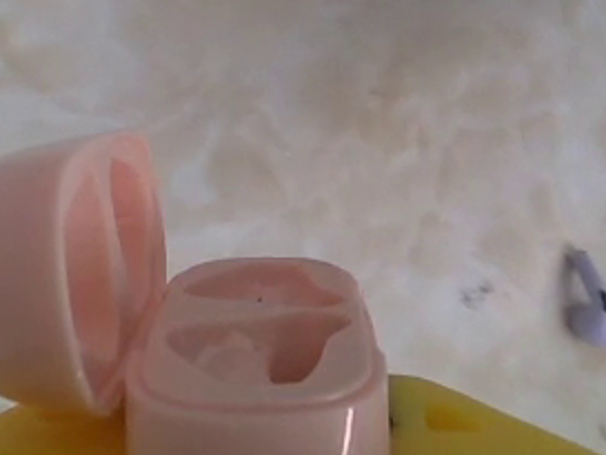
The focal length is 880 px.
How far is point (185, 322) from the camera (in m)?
0.078
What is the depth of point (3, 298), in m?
0.067
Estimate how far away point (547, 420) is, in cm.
28.6
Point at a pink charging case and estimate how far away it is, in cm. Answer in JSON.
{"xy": [63, 347], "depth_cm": 6.7}
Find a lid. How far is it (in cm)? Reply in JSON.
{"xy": [43, 243], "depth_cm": 6.6}
